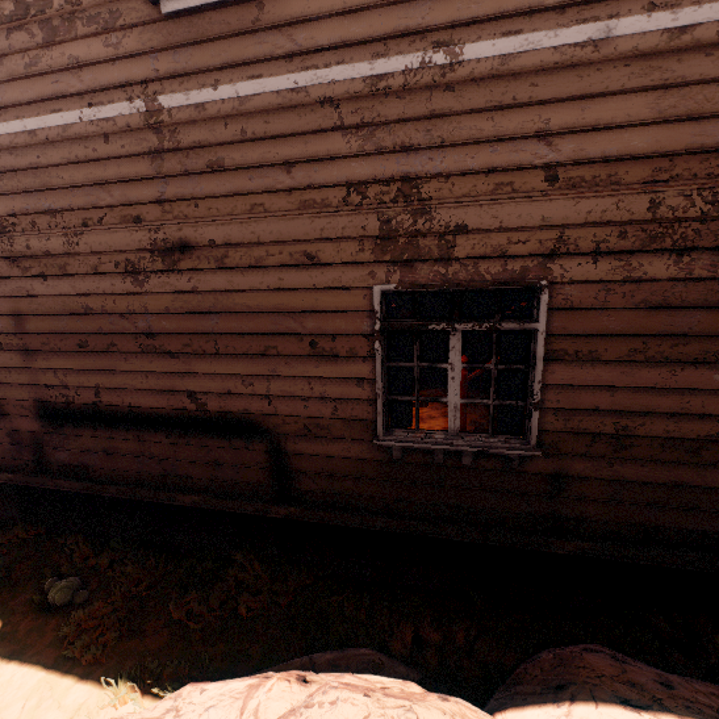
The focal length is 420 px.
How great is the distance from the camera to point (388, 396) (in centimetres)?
405

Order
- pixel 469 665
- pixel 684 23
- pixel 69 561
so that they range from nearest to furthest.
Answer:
1. pixel 684 23
2. pixel 469 665
3. pixel 69 561

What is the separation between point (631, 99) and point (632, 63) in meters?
0.22

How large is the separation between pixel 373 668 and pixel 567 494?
225 cm

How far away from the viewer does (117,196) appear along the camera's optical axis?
4058mm

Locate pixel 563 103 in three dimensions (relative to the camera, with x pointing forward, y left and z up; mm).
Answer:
(3110, -1457, 1840)

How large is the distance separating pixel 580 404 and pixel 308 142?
3183 mm

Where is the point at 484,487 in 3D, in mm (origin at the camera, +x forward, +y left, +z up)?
(4014, -1172, -1210)

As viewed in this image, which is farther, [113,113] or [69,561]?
[69,561]

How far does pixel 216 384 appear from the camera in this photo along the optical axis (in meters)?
4.38

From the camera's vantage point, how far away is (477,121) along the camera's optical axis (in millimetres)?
3249

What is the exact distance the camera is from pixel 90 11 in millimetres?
3655

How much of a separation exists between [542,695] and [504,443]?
1.79 metres

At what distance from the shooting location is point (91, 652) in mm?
3899

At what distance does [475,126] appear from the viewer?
3.26m

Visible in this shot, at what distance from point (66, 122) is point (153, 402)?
2.89 m

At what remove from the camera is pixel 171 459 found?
15.7 feet

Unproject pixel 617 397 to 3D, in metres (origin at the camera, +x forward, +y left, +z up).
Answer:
(3.56, -2.12, -0.32)

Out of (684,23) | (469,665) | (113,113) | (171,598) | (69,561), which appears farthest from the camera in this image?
(69,561)

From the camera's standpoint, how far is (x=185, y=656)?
3.92 meters

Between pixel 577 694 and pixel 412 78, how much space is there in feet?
14.7

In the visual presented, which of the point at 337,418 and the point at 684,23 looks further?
the point at 337,418

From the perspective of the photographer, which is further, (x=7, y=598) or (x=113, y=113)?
(x=7, y=598)
